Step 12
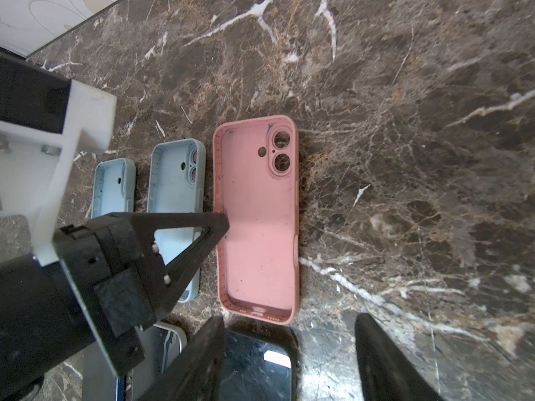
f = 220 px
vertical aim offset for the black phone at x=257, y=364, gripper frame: 10.4 centimetres down.
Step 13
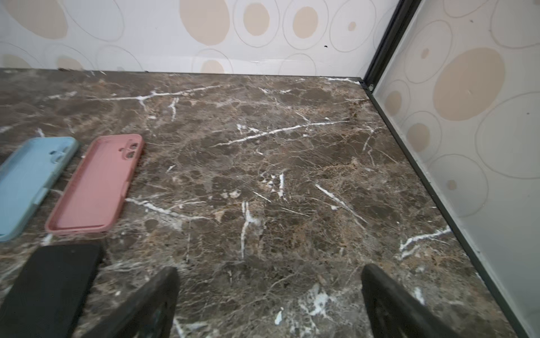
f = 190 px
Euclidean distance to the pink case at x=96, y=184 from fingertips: 30.1 centimetres.
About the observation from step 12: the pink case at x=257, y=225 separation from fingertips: 10.4 centimetres.
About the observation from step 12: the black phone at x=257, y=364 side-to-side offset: 2.4 centimetres left.
